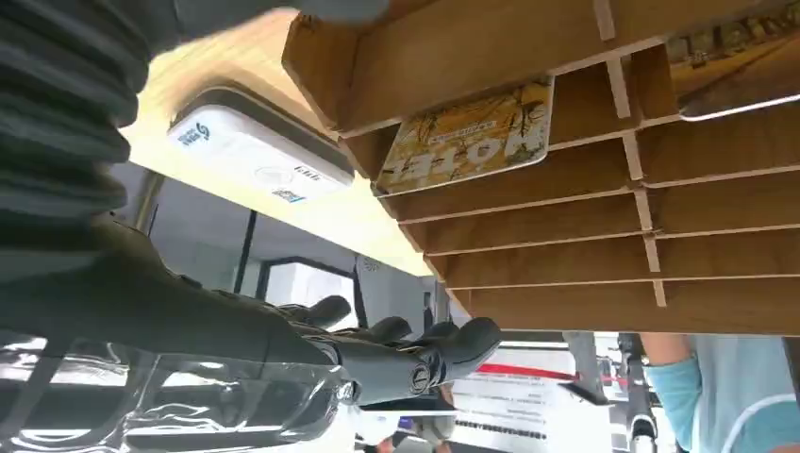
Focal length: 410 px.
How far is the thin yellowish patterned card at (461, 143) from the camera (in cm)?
12.7
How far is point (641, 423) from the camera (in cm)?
168.6
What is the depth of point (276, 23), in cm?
21.4
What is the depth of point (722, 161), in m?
0.13
